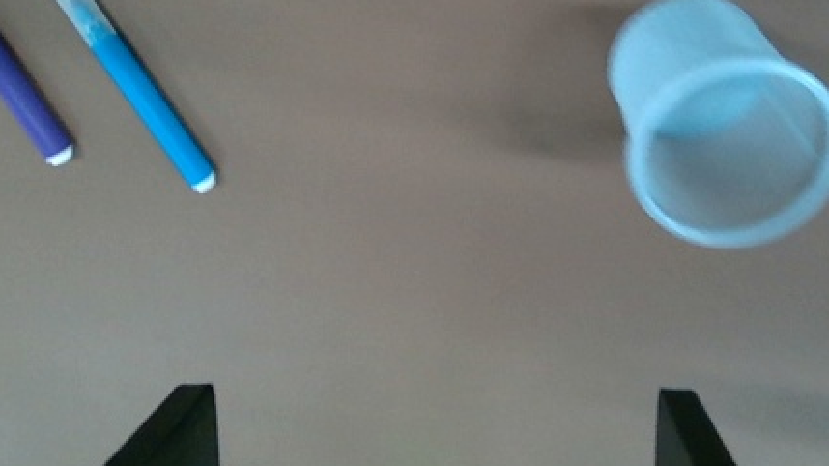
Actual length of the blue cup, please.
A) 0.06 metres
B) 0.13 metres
B
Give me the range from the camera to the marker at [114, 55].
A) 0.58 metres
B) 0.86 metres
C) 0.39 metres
C
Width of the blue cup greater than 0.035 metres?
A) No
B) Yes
B
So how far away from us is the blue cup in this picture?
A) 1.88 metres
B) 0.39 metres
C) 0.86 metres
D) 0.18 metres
B
